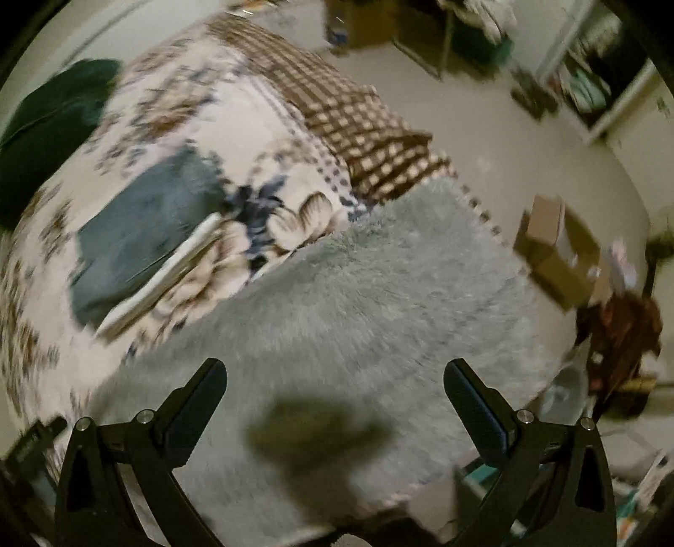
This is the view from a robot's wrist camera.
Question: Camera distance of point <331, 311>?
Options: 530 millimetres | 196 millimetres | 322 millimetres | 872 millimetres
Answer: 196 millimetres

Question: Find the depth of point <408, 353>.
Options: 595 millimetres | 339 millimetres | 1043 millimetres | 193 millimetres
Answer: 193 millimetres

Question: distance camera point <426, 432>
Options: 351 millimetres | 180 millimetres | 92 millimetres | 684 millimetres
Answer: 180 millimetres

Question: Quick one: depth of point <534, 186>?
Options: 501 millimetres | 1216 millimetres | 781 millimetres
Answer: 781 millimetres

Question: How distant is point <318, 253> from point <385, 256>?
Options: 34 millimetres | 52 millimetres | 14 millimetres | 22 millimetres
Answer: 52 millimetres

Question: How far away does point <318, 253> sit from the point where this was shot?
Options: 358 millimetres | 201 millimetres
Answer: 201 millimetres

